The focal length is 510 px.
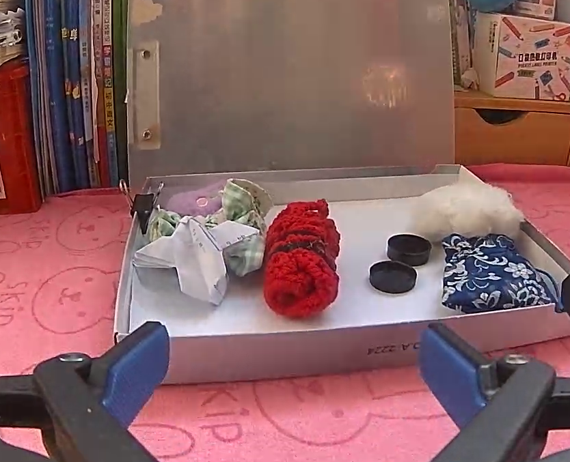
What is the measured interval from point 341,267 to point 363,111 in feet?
0.608

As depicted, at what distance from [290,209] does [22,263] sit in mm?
213

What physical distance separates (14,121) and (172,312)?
24.9 cm

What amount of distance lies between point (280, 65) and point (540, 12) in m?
0.322

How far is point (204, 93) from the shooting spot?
45.3cm

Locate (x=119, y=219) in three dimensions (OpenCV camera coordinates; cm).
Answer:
(-14.6, -1.0, 43.6)

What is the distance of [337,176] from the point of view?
460 millimetres

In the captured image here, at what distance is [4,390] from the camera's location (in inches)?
3.39

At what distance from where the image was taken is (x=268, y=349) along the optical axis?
255mm

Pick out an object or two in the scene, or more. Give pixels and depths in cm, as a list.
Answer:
- propped lid (296, 77): 46.9 cm
- box (351, 347): 26.3 cm
- white fluff (467, 207): 37.1 cm

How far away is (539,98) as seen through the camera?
0.537 metres

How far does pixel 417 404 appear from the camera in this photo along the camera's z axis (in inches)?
9.91

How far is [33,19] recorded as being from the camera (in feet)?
1.266

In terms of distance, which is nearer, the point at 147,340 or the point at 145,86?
the point at 147,340

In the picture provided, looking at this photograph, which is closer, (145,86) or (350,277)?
(350,277)

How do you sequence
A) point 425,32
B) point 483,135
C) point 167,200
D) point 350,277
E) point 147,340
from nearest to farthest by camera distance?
point 147,340 < point 350,277 < point 167,200 < point 425,32 < point 483,135

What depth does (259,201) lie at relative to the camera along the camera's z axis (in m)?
0.381

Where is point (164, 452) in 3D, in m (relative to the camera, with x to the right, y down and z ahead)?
(-0.057, 0.105, 0.222)
